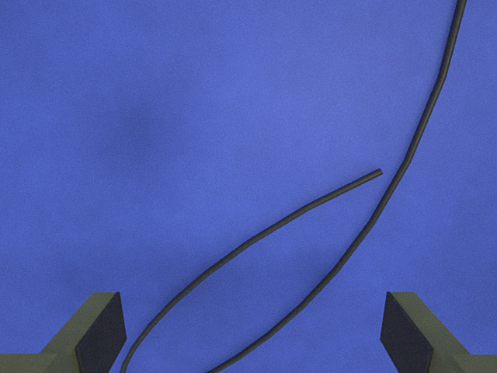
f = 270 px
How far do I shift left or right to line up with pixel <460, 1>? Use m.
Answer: 0.094 metres right or so.
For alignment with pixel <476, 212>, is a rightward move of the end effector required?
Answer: Yes
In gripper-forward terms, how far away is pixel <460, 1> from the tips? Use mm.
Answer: Still 48 millimetres.
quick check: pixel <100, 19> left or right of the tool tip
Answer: Left, as far as I can tell.
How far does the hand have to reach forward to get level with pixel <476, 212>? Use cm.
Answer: Looks like 5.3 centimetres.
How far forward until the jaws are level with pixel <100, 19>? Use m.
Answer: About 0.048 metres, forward only.
